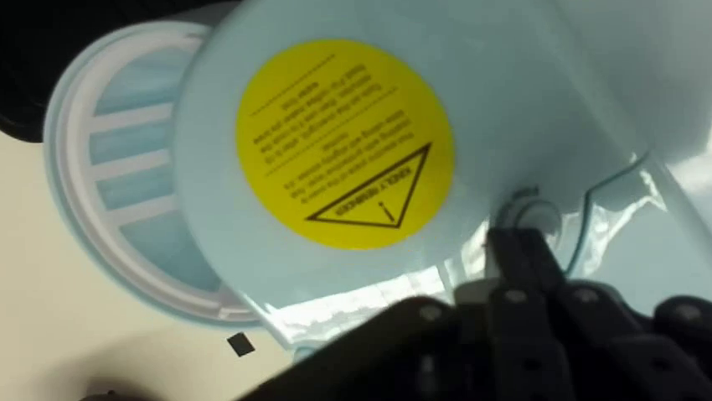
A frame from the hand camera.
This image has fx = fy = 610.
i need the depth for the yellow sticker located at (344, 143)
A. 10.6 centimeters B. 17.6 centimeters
B. 17.6 centimeters
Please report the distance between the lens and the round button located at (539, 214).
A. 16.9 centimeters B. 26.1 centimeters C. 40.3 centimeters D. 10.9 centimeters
A. 16.9 centimeters
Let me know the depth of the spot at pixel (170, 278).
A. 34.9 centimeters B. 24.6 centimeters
B. 24.6 centimeters
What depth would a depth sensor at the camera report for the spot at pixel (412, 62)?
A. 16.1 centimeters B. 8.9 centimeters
A. 16.1 centimeters
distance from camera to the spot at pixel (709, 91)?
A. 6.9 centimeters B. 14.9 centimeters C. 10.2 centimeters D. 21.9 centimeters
B. 14.9 centimeters
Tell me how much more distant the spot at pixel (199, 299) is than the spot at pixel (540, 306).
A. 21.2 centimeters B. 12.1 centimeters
B. 12.1 centimeters
